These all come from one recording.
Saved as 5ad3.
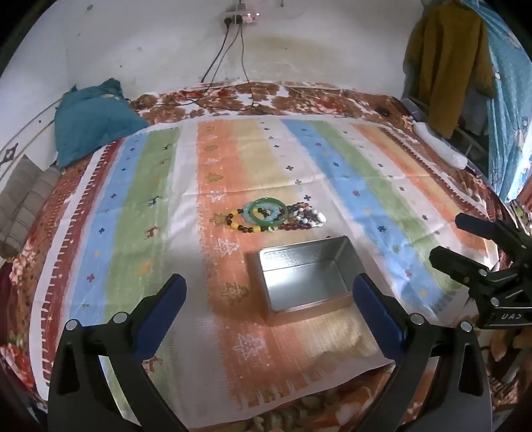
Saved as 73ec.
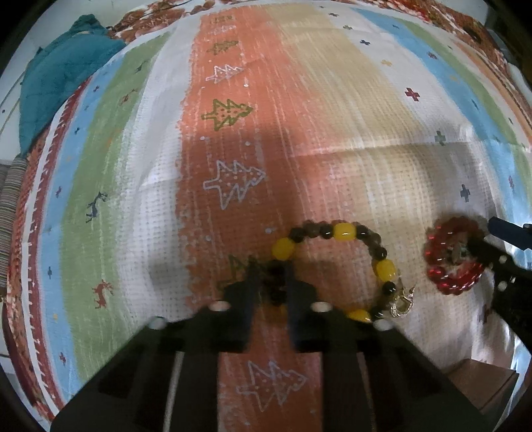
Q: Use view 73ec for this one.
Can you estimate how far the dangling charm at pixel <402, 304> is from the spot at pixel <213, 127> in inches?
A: The actual distance between the spot at pixel <213, 127> and the dangling charm at pixel <402, 304> is close to 7.6 in.
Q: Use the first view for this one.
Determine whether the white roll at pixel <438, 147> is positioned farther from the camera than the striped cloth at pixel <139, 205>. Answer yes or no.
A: Yes
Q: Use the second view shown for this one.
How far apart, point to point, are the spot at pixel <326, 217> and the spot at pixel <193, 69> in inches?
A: The distance from the spot at pixel <326, 217> to the spot at pixel <193, 69> is 8.7 in.
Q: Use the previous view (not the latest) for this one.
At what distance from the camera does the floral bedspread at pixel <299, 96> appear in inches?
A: The picture puts the floral bedspread at pixel <299, 96> at a depth of 35.0 in.
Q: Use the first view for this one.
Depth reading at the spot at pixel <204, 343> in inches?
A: The distance between the lens and the spot at pixel <204, 343> is 9.0 in.
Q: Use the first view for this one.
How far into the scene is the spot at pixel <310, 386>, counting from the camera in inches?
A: Along the camera's viewing axis, the spot at pixel <310, 386> is 6.7 in out.
